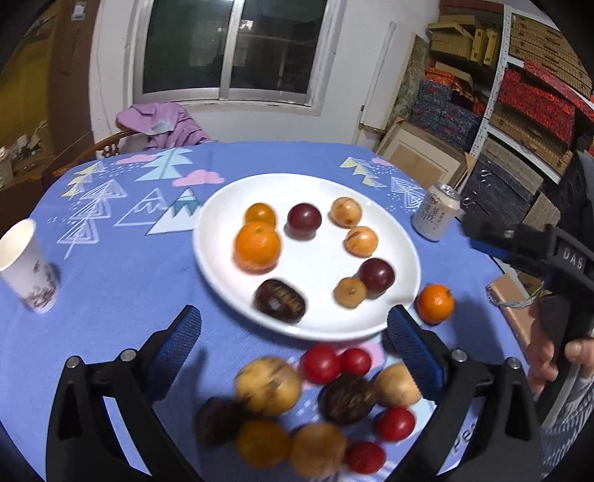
The range from the camera to the spot at pixel [468, 221] is 12.1 cm.
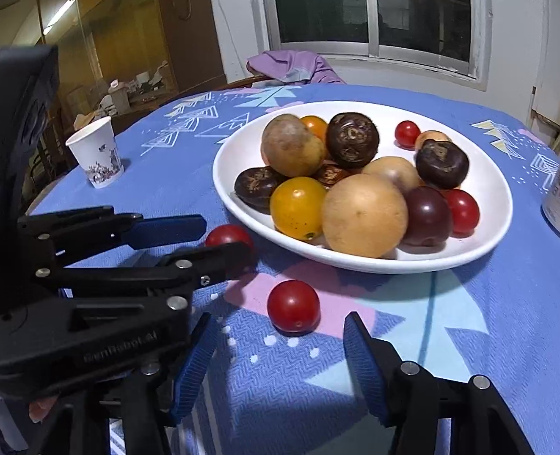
The range from the camera to the spot at pixel [439, 86] is 94.9 cm.
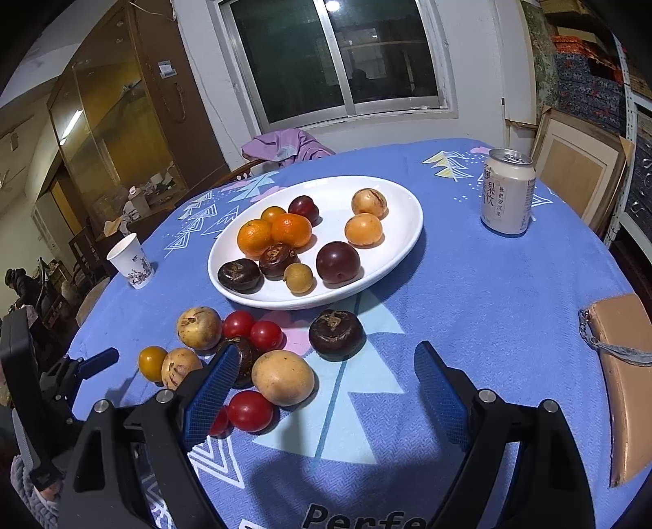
The range from the camera to the spot at pixel [210, 286] is 29.7 cm.
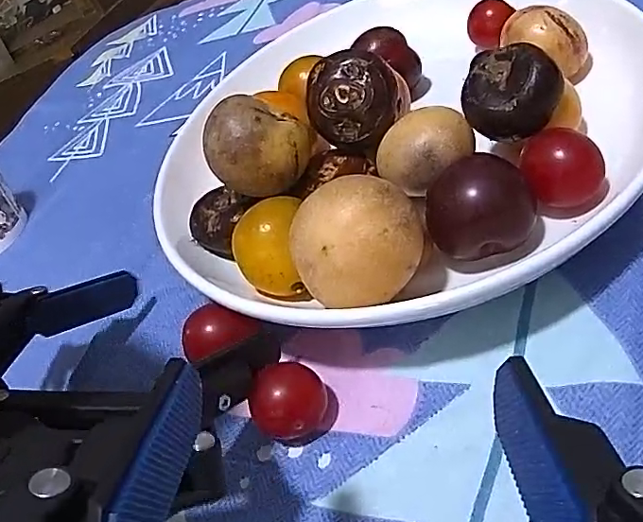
The range from the camera to the spot at pixel [289, 405] is 18.9 cm.
